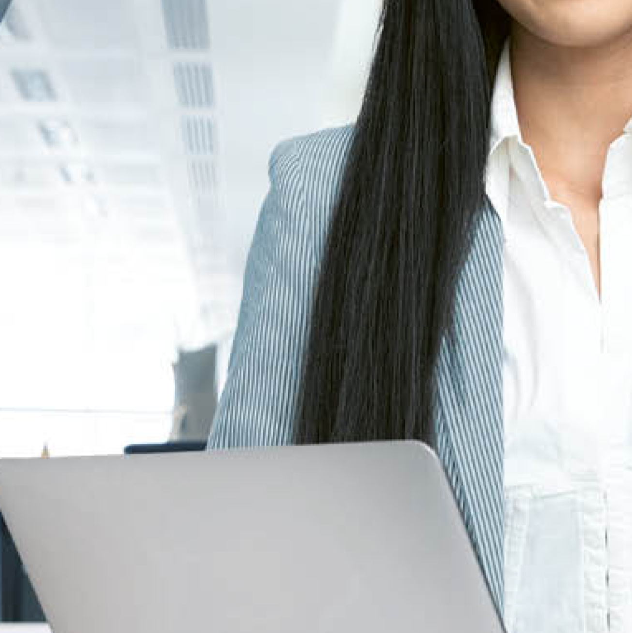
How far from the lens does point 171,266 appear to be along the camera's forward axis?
336 cm

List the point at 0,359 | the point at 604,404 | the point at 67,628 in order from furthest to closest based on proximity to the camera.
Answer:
the point at 0,359, the point at 604,404, the point at 67,628

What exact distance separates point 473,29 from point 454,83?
0.20ft

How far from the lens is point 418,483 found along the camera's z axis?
835 mm

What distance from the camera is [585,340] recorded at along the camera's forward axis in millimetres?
1675

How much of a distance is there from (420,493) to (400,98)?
38.6 inches

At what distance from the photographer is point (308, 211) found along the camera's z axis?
1.79 meters

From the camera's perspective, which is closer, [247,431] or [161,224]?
[247,431]

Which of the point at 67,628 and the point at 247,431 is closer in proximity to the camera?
the point at 67,628

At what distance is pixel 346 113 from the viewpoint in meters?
3.35

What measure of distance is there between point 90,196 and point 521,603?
190 cm

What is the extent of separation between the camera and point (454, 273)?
1670 mm

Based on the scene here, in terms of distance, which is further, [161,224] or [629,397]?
[161,224]

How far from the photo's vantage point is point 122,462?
96 centimetres

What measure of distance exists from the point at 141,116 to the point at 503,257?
177 centimetres

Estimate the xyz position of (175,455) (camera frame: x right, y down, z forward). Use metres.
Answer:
(-0.07, 0.07, 0.95)

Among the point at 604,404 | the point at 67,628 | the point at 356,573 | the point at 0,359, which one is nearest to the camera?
the point at 356,573

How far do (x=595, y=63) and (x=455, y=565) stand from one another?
3.41ft

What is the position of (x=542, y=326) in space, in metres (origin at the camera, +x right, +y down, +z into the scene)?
(0.21, 0.01, 1.69)

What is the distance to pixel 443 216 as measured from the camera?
5.60 feet

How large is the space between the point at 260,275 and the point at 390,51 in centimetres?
25

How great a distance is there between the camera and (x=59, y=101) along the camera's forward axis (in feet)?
11.0

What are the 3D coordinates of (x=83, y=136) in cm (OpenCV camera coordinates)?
(-42, -33, 336)
